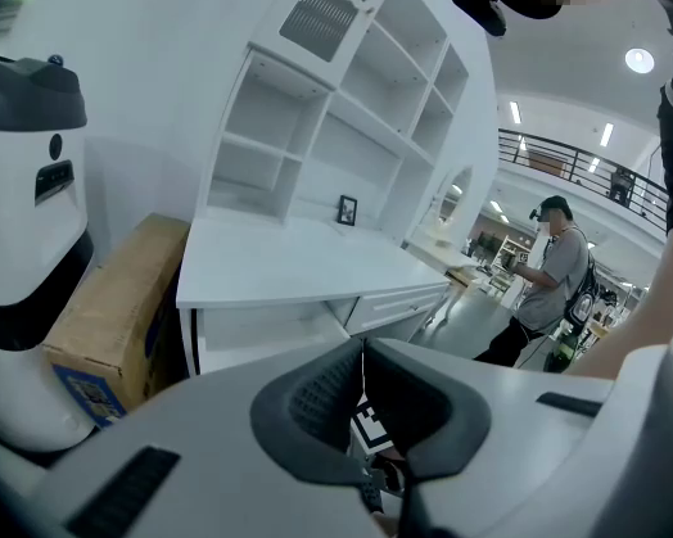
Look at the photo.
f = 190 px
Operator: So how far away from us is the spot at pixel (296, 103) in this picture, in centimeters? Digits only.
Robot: 64.5
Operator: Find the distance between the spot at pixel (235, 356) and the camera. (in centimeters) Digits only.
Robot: 43.6
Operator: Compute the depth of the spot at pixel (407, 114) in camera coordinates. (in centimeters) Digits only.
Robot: 70.5
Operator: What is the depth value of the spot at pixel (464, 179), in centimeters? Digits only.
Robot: 164.2
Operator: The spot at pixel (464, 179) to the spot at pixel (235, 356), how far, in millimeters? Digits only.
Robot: 2305
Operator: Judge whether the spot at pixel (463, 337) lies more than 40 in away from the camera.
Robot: yes
